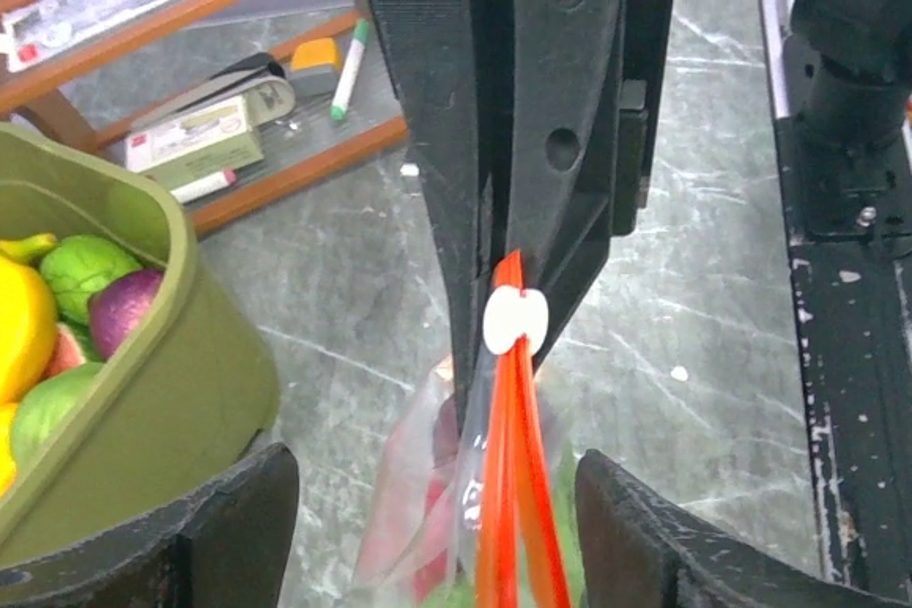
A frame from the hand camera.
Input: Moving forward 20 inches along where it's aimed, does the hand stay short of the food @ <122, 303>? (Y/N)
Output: N
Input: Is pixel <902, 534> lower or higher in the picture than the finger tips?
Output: In the picture, pixel <902, 534> appears lower than the finger tips.
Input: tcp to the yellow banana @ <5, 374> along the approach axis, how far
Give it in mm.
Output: 206 millimeters forward.
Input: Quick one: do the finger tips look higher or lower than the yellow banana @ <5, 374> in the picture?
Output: In the picture, the finger tips appear lower than the yellow banana @ <5, 374>.
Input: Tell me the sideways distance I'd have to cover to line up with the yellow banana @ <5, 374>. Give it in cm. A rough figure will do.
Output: 30 centimeters to the left, more or less.
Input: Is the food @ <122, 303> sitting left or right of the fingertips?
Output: From what I can see, left.
